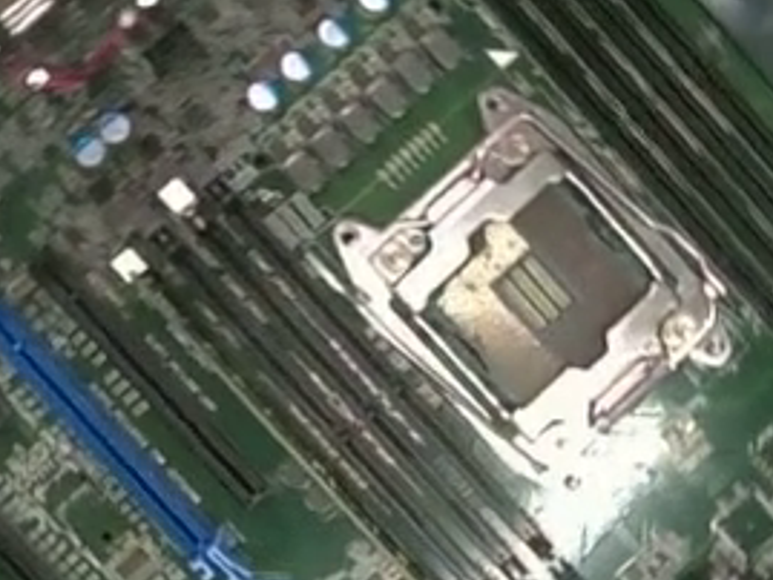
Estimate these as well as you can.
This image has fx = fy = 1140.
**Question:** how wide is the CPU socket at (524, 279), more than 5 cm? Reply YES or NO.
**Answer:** YES

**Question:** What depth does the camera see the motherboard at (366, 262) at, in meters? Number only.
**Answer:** 0.321

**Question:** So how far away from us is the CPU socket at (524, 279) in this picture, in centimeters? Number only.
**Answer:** 32.4

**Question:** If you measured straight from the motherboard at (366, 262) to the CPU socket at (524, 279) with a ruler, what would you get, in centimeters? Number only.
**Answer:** 4.6

